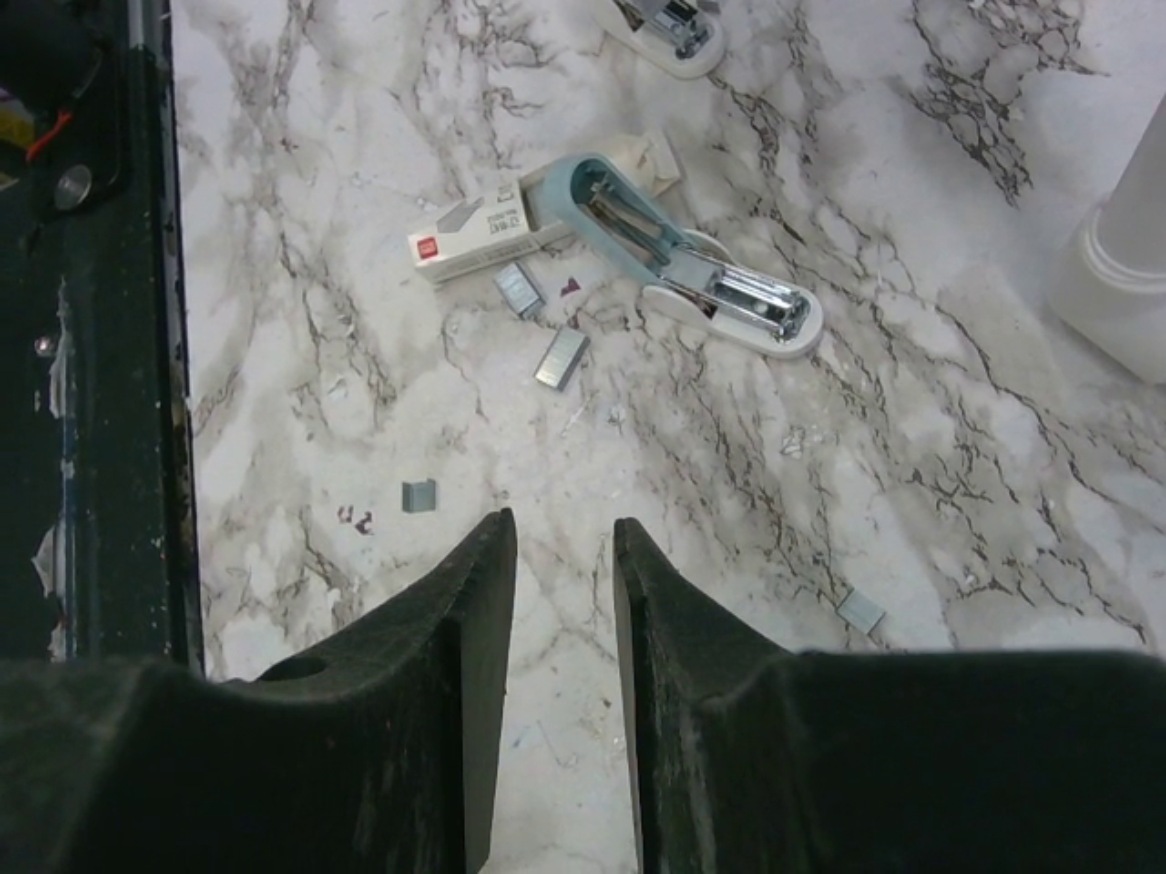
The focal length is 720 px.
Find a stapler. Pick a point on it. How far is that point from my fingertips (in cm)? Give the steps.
Where the fingertips would meet: pixel (560, 536), depth ≈ 14.9 cm
Stapler: pixel (689, 277), depth ≈ 26.8 cm
Forward = object depth − fingertip depth = 26.8 − 14.9 = 11.9 cm
Right of the fingertips ≈ 4.4 cm
Down from the fingertips ≈ -8.1 cm
Total distance = √(forward² + right² + down²) = √(11.9² + 4.4² + (-8.1)²) = 15.1 cm
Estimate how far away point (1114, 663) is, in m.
0.03
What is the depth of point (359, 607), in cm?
30.3
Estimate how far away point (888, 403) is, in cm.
25.3
